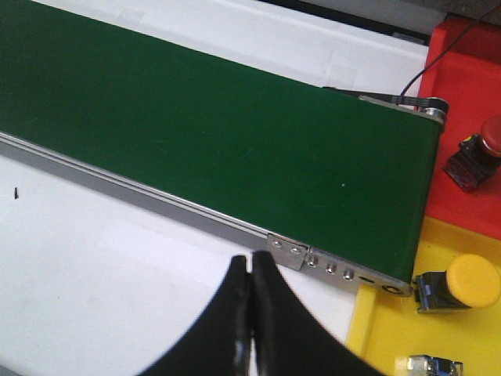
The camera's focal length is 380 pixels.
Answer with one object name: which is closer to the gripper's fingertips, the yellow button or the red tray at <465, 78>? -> the yellow button
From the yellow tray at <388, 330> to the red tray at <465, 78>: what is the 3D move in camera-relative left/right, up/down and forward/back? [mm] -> right by 129 millimeters, up by 245 millimeters, forward by 115 millimeters
